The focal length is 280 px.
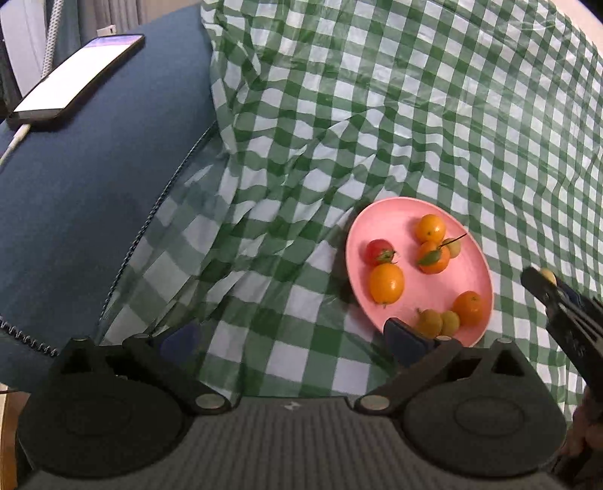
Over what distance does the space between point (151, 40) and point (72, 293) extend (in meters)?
0.273

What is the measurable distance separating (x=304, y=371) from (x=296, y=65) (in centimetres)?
45.8

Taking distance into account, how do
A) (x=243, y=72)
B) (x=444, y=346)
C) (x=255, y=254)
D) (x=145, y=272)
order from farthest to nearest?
(x=243, y=72) > (x=255, y=254) > (x=145, y=272) > (x=444, y=346)

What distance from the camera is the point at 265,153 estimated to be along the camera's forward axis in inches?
13.63

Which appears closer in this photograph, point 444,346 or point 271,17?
point 444,346

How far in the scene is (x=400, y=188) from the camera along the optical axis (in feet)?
1.188

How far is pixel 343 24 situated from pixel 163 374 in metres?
0.546

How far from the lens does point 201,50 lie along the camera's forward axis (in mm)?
253

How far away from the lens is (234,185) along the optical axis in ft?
0.923

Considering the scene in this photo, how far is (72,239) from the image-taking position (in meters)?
0.147

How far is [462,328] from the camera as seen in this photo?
262 millimetres

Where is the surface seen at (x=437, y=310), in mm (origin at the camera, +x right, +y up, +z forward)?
(159, -66, 276)

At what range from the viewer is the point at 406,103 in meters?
0.442

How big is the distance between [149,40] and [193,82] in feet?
0.271

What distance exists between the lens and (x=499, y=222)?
372 millimetres

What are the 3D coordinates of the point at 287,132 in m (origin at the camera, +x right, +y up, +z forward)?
(-0.009, 0.170, 0.375)

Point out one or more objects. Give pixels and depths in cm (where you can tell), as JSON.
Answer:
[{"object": "red tomato", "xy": [378, 251], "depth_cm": 27.8}, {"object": "phone", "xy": [78, 75]}, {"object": "dark blue cushion", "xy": [75, 181], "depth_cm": 14.6}, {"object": "pink plate", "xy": [392, 222], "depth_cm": 32.1}, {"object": "fruit", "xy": [548, 276]}]

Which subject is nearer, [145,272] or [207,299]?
[145,272]
